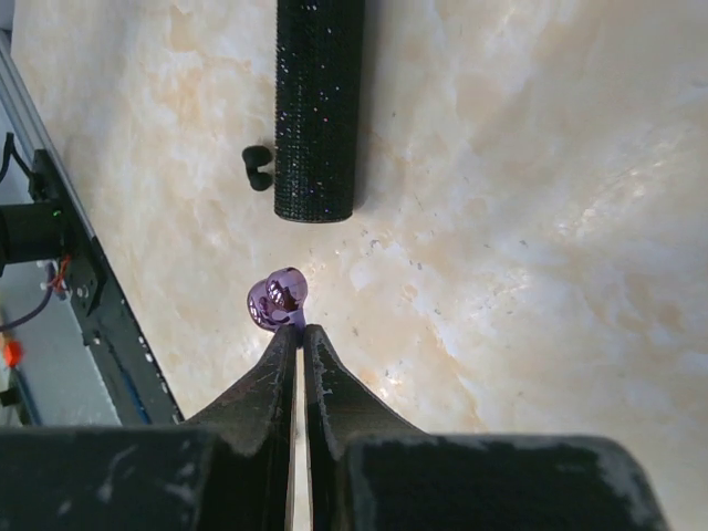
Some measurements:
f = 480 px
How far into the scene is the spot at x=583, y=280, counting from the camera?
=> About 181 mm.
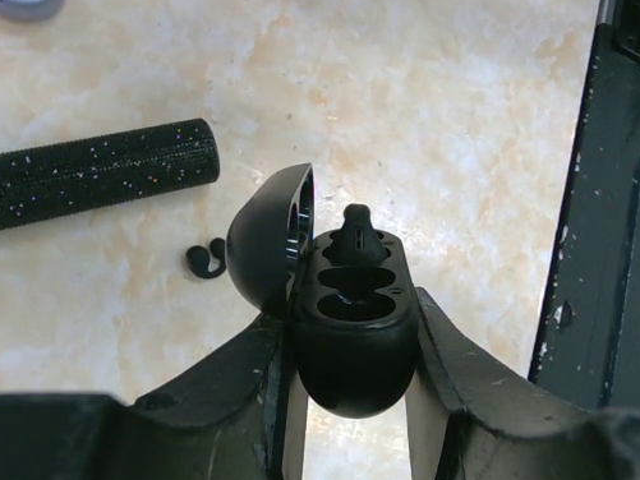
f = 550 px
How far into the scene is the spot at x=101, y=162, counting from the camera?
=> About 300 mm.
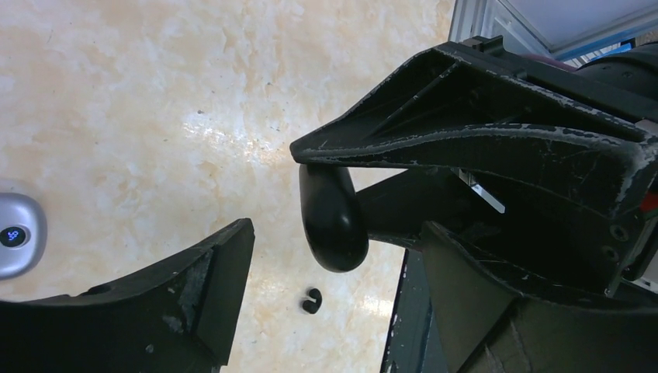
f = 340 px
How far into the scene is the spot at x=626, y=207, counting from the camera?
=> About 88 mm.
